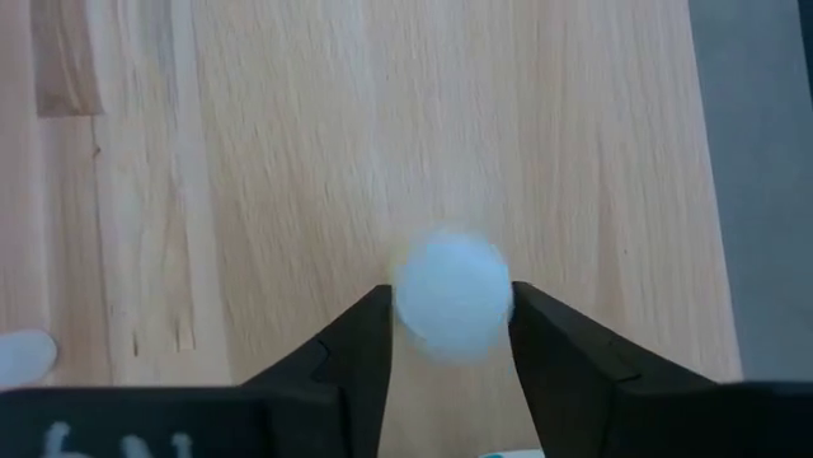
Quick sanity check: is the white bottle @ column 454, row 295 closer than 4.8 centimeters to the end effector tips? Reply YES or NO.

YES

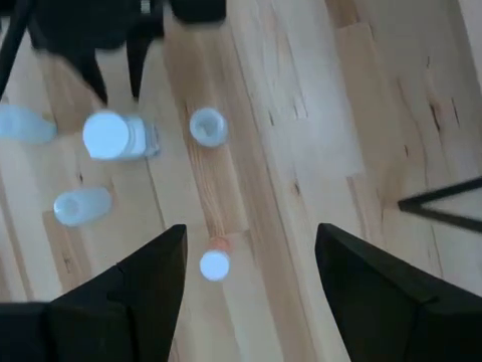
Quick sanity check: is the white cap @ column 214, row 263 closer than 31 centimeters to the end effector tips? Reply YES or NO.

YES

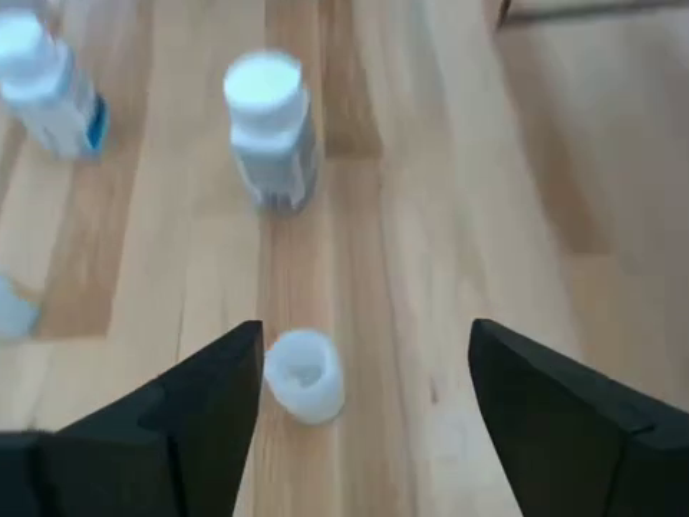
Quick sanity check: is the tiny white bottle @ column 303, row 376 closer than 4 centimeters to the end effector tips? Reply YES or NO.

NO

